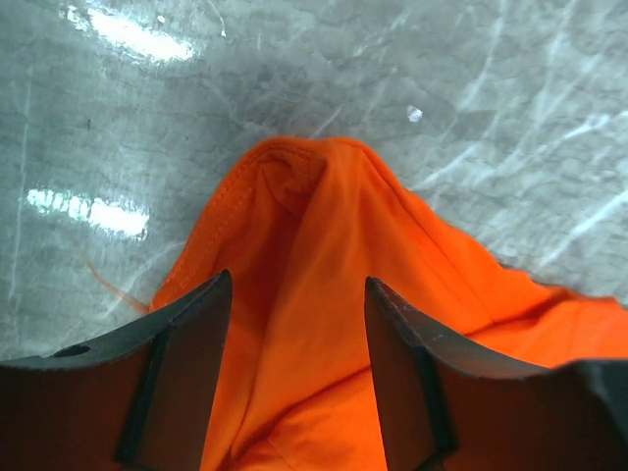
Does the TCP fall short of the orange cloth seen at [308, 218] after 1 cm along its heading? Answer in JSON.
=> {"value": true}
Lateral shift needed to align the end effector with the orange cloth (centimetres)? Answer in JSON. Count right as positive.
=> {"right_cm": 0.4}
